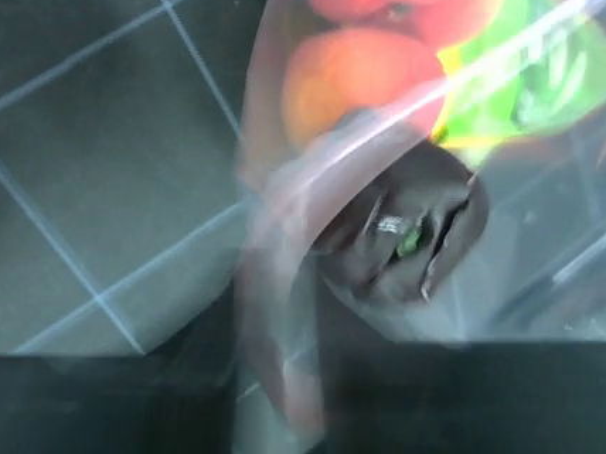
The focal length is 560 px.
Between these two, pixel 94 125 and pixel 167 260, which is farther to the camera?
pixel 167 260

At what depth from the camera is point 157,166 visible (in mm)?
284

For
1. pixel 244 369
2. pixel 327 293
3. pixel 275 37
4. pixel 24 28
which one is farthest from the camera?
pixel 275 37

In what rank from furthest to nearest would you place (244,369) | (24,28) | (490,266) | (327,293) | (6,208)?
(490,266) → (6,208) → (24,28) → (327,293) → (244,369)

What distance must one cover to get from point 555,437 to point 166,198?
27.4 cm

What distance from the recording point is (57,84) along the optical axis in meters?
0.253

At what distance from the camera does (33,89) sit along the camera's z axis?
25.0 centimetres

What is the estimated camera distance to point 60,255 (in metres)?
0.279

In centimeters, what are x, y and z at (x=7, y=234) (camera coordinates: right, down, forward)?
(-14.3, 0.3, 26.5)

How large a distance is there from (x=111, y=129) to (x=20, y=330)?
113mm

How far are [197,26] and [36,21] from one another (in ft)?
0.242

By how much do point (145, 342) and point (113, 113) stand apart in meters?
0.128

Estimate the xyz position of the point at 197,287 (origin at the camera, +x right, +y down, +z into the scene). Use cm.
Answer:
(-5.9, 3.4, 31.4)

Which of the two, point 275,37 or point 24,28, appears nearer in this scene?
point 24,28

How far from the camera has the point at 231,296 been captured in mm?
108

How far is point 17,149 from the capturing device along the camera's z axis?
0.255 m

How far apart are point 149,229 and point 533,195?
27.1 centimetres

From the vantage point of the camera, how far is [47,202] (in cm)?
26.8

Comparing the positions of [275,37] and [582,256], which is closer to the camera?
[275,37]

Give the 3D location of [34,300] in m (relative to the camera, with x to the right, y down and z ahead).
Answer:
(-0.136, 0.037, 0.281)

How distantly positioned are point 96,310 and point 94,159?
0.082 metres

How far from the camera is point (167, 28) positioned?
0.265 m

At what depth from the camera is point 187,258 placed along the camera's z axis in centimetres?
30.6
